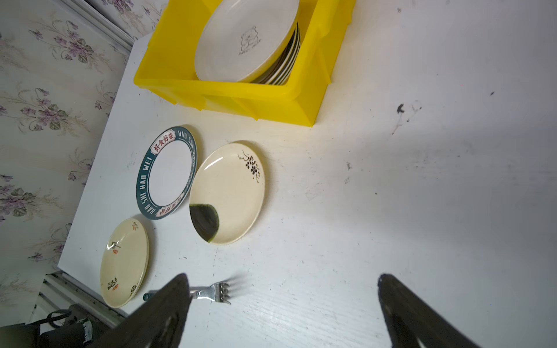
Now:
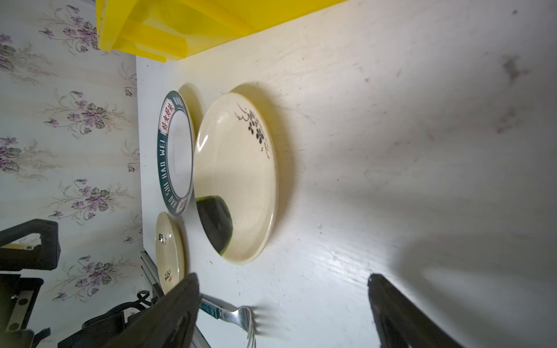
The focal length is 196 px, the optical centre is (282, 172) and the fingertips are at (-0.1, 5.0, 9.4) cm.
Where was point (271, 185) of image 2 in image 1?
[258, 197]
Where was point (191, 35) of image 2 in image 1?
[212, 101]
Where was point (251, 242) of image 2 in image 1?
[235, 232]
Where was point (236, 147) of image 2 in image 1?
[233, 174]
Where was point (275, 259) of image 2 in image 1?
[250, 242]
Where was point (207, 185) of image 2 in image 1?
[202, 196]
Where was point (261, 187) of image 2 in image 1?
[249, 199]
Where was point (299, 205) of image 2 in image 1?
[271, 209]
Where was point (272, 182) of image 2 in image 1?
[259, 195]
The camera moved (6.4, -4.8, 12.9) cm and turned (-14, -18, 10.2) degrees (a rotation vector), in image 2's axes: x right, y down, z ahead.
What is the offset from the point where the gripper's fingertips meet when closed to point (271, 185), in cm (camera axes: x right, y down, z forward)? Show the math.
Same point in image 1: (258, 197)
Lens distortion: small
Corrected for the turn = (258, 197) rotated by (14, 18, -10.2) degrees = (321, 147)
Shift in x = 321 − 271 = 50 px
Pixels from centre = 321 − 282 = 39 px
Depth = (focal length × move right − pixels from centre × move ahead) ÷ shift = (196 × 6.4 − 39 × 12.9) ÷ 50 = (1254.4 − 503.1) ÷ 50 = 751.3 ÷ 50 = 15.0 cm
Right of the camera = (x − centre x) × depth ÷ focal length = (271 − 282) × 15.0 ÷ 196 = -0.8 cm
Down from the camera = (y − centre y) × depth ÷ focal length = (185 − 172) × 15.0 ÷ 196 = 1.0 cm
Offset = (right, down, depth) − fingertips = (-0.8, 1.0, 15.0) − (-0.1, 5.0, 9.4) = (-0.7, -4.0, 5.6) cm
Between the fingers? no
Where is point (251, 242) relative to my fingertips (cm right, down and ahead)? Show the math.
Same point in image 1: (235, 232)
Lens distortion: small
Corrected for the turn = (235, 232) rotated by (14, 18, -10.2) degrees = (305, 183)
Shift in y = 183 − 242 = -59 px
Pixels from centre = 183 − 172 = 11 px
Depth = (focal length × move down − pixels from centre × move ahead) ÷ shift = (196 × (-4.8) − 11 × 12.9) ÷ (-59) = (-940.8 − 141.9) ÷ (-59) = -1082.7 ÷ (-59) = 18.4 cm
Right of the camera ≈ -2.9 cm
Down from the camera ≈ 6.1 cm
Offset = (right, down, depth) − fingertips = (-2.9, 6.1, 18.4) − (-0.1, 5.0, 9.4) = (-2.8, 1.1, 9.0) cm
Between the fingers? no
